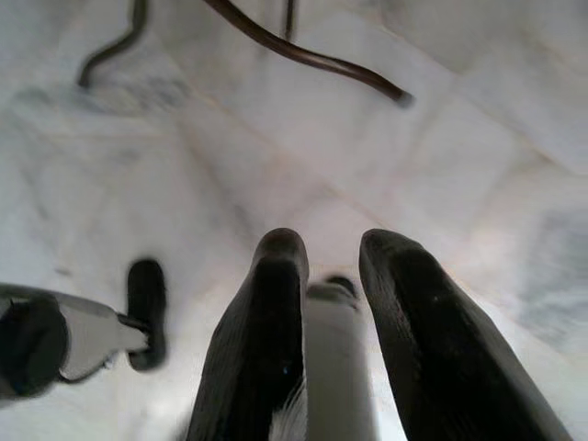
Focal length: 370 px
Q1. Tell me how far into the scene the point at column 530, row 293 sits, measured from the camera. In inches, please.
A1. 23.8 in

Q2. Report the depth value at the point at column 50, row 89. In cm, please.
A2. 84.5 cm

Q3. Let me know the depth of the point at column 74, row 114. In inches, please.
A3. 32.3 in

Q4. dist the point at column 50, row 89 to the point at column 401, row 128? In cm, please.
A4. 78.7 cm

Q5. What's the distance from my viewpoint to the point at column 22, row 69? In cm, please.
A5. 86.4 cm

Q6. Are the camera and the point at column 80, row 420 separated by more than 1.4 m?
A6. no

